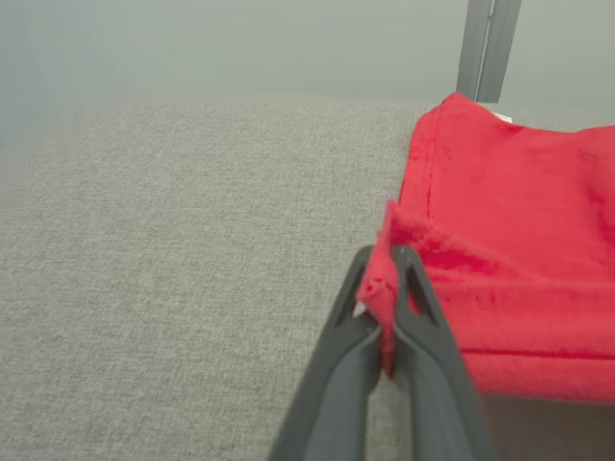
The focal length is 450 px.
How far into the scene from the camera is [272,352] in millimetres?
190

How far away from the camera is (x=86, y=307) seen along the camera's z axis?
22.0 centimetres

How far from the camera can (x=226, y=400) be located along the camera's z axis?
0.578 ft

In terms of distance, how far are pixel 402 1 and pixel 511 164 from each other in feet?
1.473

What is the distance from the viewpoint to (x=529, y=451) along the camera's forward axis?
149mm

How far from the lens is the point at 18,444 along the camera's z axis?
17.3 cm

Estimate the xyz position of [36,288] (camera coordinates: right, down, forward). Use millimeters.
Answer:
(-130, 28, 234)

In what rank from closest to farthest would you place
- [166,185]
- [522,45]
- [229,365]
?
[229,365], [166,185], [522,45]

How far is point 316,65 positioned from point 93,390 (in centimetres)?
62.6

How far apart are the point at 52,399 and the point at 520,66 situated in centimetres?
70.6

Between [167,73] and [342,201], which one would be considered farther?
[167,73]

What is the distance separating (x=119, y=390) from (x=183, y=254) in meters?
0.077

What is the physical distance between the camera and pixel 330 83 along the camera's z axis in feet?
2.374

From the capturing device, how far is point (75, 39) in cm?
76.3

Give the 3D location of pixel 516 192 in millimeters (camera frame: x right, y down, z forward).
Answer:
(128, -24, 258)

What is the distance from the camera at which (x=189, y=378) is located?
185 millimetres

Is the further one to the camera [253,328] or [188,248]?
[188,248]

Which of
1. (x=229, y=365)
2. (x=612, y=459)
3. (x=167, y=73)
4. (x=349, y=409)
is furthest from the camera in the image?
(x=167, y=73)

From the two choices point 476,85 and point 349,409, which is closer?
point 349,409

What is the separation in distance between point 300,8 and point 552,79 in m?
0.401

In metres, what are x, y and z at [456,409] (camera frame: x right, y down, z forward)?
(0.022, 0.026, 0.063)

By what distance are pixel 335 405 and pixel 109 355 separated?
0.522ft

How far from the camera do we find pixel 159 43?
73.9cm
